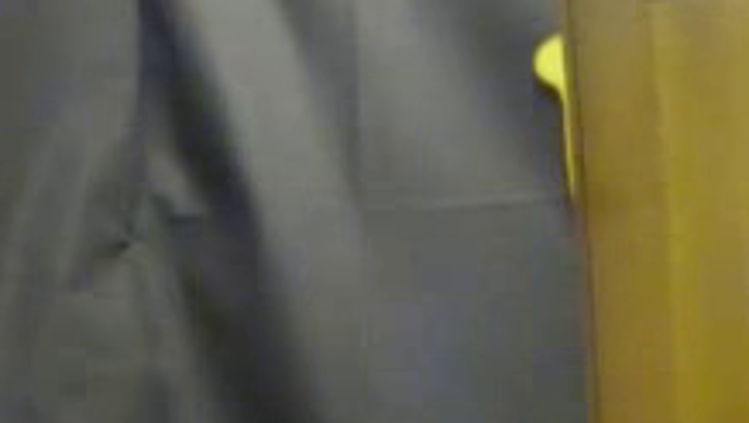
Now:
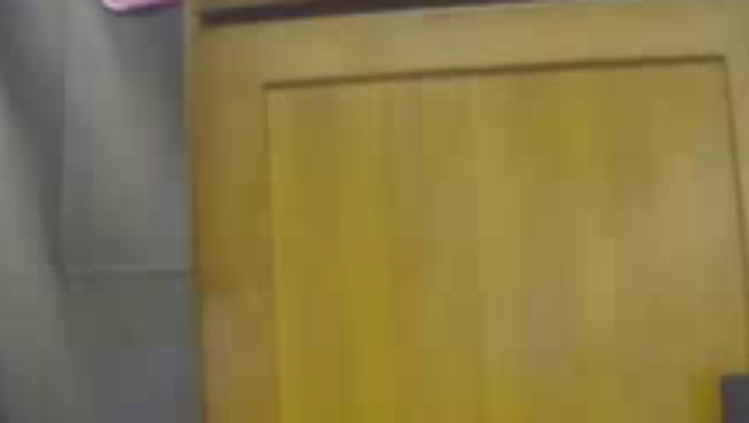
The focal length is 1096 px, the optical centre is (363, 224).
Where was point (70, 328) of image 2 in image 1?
[375, 269]
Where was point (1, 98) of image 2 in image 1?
[294, 39]
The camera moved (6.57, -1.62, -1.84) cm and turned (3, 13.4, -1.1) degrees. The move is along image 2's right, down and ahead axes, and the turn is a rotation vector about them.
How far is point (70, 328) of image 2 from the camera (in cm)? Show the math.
In image 1: (375, 269)
Lens distortion: too large to triangulate
Depth by eye ≈ 132.9 cm
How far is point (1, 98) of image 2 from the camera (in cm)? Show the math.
In image 1: (294, 39)
Lens distortion: too large to triangulate
Depth by eye ≈ 139.7 cm
